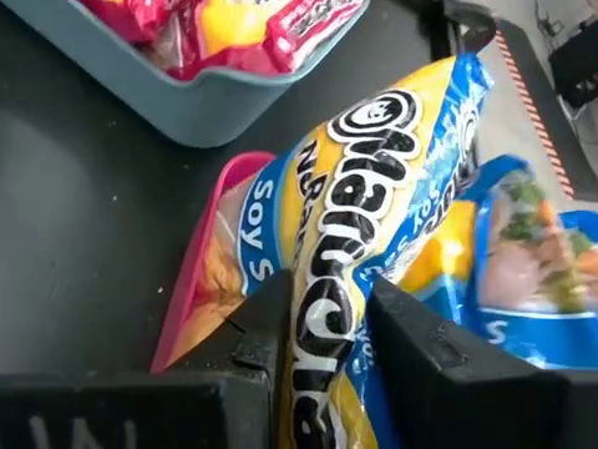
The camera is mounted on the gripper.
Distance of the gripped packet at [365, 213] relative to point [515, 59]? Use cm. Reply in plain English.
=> ~318 cm
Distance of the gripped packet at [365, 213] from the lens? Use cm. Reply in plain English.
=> Looks like 8 cm.
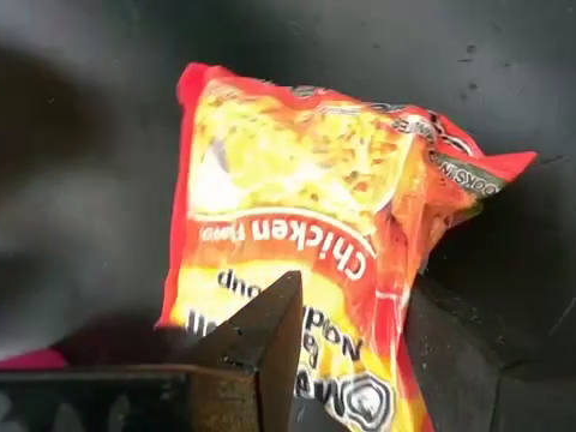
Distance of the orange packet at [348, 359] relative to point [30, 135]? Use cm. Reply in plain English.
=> ~24 cm
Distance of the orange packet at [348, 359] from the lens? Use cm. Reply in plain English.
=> Looks like 11 cm.
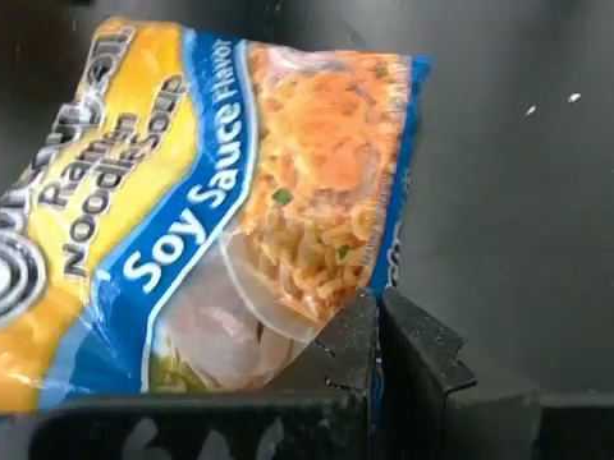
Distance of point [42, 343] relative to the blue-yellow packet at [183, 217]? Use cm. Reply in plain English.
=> ~4 cm
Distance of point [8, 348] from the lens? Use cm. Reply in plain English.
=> Looks like 10 cm.
